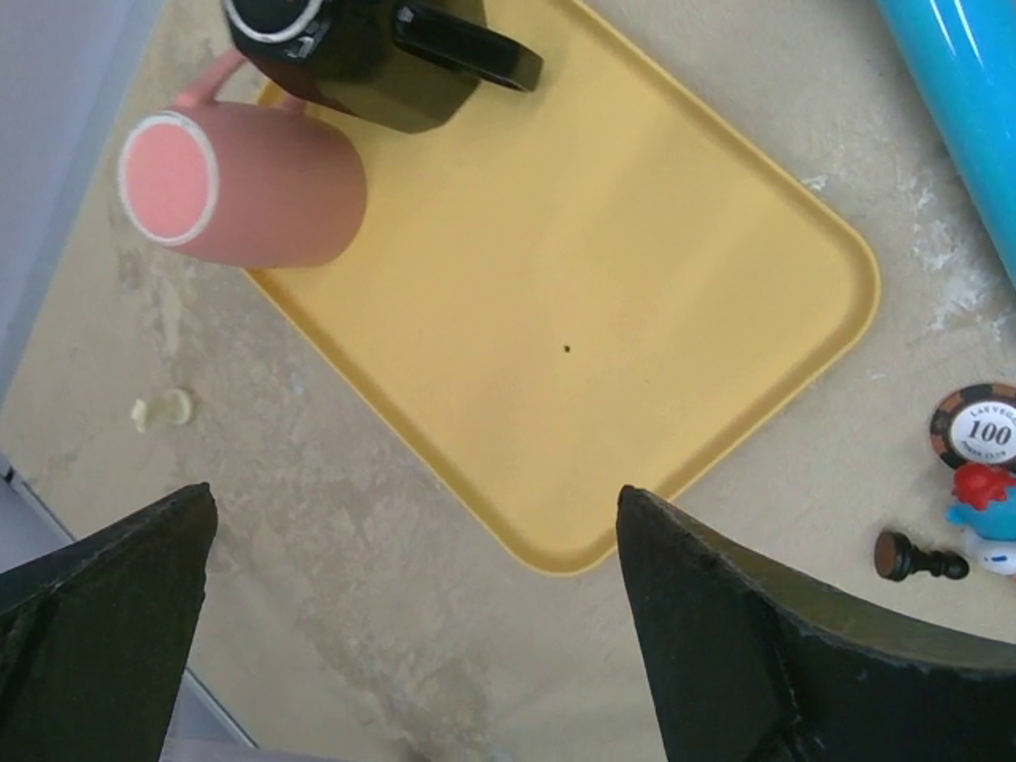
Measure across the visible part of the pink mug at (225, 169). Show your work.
Physical size ≈ 11.4 cm
Edge pixels: (153, 114), (337, 254)
Size in pixels = √((337 − 153)² + (254 − 114)²) = 231 px
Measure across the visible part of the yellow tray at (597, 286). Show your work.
Physical size ≈ 22.4 cm
Edge pixels: (385, 418), (710, 110)
Size in pixels = √((710 − 385)² + (418 − 110)²) = 448 px
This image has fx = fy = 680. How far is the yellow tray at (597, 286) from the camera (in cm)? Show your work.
Depth = focal length × physical size ÷ size in pixels = 680 × 22.4 ÷ 448 = 34.0 cm
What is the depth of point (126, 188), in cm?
30.1
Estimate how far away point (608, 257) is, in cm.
32.4
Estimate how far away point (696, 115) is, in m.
0.298
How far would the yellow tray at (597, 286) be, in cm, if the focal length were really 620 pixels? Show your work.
Depth = focal length × physical size ÷ size in pixels = 620 × 22.4 ÷ 448 = 31.0 cm
